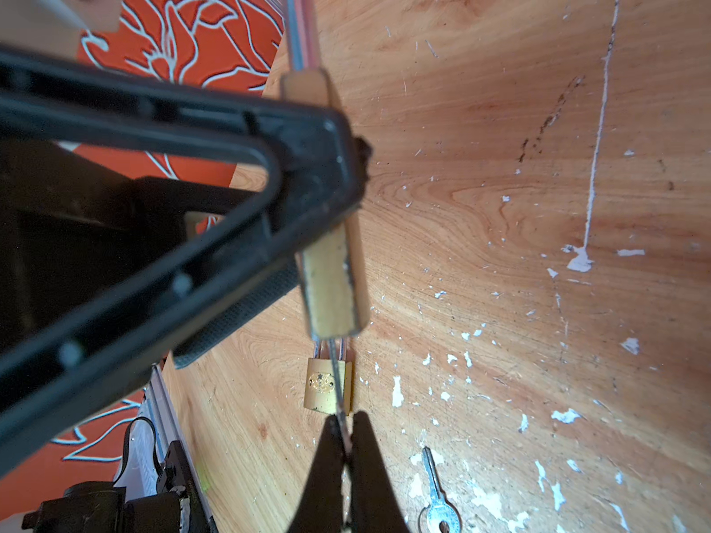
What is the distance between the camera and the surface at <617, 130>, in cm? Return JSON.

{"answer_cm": 17.1}

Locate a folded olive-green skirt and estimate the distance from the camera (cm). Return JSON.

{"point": null, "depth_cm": null}

